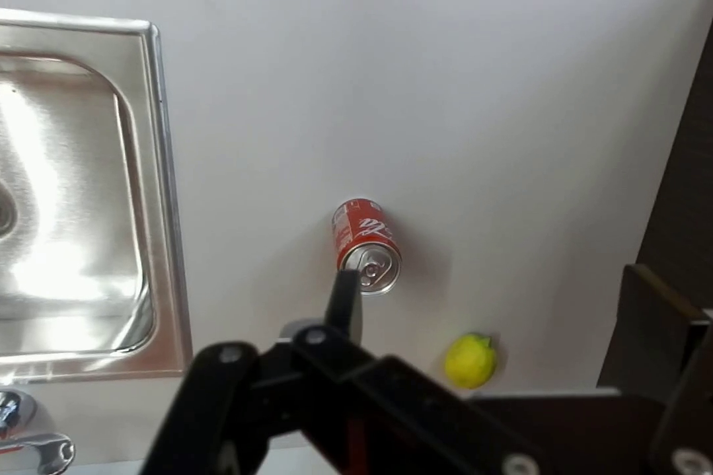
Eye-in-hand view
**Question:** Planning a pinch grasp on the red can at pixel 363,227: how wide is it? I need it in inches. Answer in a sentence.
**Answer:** A gripper closing on the red can at pixel 363,227 needs an opening of about 2.1 inches.

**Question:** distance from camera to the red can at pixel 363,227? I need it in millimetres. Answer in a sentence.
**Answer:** The camera sees the red can at pixel 363,227 at a depth of 426 millimetres.

